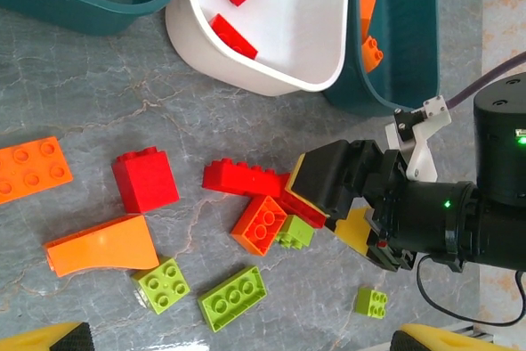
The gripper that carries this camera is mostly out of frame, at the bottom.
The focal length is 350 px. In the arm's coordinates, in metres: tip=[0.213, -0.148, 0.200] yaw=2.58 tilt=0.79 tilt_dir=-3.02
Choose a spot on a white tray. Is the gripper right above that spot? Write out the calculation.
White tray: at (259, 76)
Spot straight below the gripper: (87, 271)
Gap right in the picture: about 0.124 m
Gap up in the picture: about 0.144 m
Picture right, in the arm's axes = (cos(yaw), sin(yaw)) = (cos(2.58), sin(2.58)) = (-0.846, 0.533)
Picture up, in the arm's axes = (-sin(yaw), cos(yaw)) = (-0.533, -0.846)
Move = gap right * picture right + gap up * picture up = 0.124 * (-0.846, 0.533) + 0.144 * (-0.533, -0.846) = (-0.182, -0.056) m
Goal = tip + move = (0.213, -0.148) + (-0.182, -0.056) = (0.031, -0.204) m
Length of the move = sqrt((-0.182)^2 + (-0.056)^2) = 0.190 m
Lined up (within 0.02 m)? 0.190 >= 0.02, so no
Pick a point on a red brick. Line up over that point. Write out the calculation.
Red brick: at (295, 208)
Spot straight below the gripper: (87, 271)
Gap right in the picture: about 0.194 m
Gap up in the picture: about 0.041 m
Picture right, in the arm's axes = (cos(yaw), sin(yaw)) = (cos(2.58), sin(2.58)) = (-0.846, 0.533)
Picture up, in the arm's axes = (-sin(yaw), cos(yaw)) = (-0.533, -0.846)
Move = gap right * picture right + gap up * picture up = 0.194 * (-0.846, 0.533) + 0.041 * (-0.533, -0.846) = (-0.186, 0.069) m
Goal = tip + move = (0.213, -0.148) + (-0.186, 0.069) = (0.027, -0.079) m
Length of the move = sqrt((-0.186)^2 + 0.069^2) = 0.198 m
Lined up before moving (within 0.02 m)? 0.198 >= 0.02, so no
